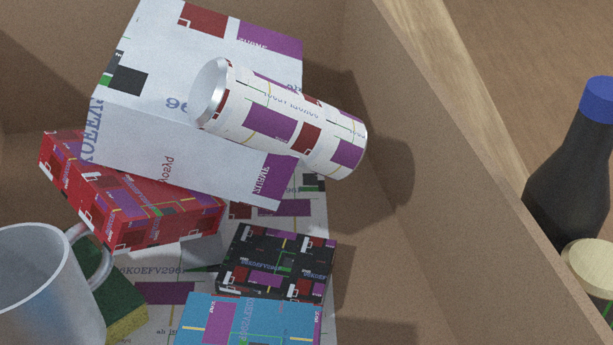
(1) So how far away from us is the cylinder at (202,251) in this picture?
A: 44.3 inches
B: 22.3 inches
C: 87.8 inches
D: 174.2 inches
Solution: B
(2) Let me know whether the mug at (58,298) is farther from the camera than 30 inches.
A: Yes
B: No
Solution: B
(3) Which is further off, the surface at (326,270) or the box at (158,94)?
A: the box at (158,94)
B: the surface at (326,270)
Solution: B
